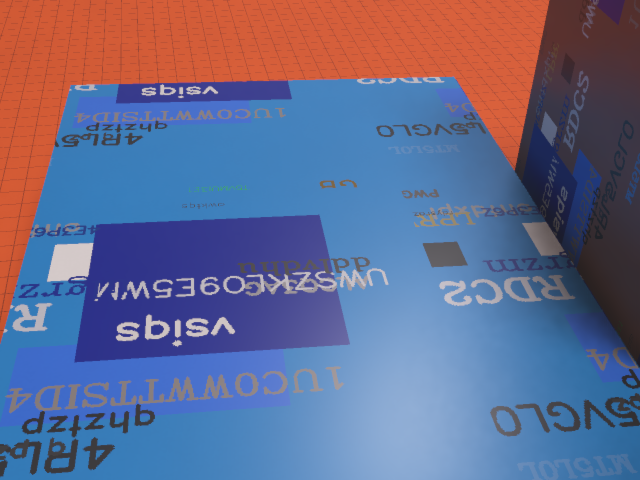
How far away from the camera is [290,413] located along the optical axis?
0.562 ft

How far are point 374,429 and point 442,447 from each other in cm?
1.4

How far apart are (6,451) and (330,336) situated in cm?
7.4

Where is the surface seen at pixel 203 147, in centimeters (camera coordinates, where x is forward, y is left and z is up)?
(26.3, 3.8, 3.0)

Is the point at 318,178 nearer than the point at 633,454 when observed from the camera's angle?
No

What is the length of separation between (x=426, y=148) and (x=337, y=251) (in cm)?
6.6

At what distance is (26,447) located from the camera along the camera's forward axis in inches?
6.36

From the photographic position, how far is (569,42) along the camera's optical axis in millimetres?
225

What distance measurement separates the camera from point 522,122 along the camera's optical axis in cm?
35.7

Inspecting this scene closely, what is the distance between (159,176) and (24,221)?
65 mm

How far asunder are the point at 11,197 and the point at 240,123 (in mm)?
89

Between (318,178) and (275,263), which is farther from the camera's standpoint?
(318,178)

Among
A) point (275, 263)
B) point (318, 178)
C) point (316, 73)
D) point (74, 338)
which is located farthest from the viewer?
point (316, 73)

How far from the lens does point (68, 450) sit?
16.1 cm

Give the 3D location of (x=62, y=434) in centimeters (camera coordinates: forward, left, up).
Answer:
(16.4, 5.2, -4.0)

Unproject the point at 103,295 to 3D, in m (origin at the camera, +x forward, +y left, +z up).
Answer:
(0.201, 0.054, -0.014)

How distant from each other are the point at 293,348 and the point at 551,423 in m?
0.06

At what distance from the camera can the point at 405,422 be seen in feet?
0.56

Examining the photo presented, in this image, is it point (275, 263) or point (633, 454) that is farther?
point (275, 263)

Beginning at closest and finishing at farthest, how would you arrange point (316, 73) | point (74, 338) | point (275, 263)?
1. point (74, 338)
2. point (275, 263)
3. point (316, 73)

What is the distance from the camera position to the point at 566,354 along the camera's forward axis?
18.9cm

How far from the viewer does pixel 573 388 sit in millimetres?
180

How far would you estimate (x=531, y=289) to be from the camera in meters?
0.21
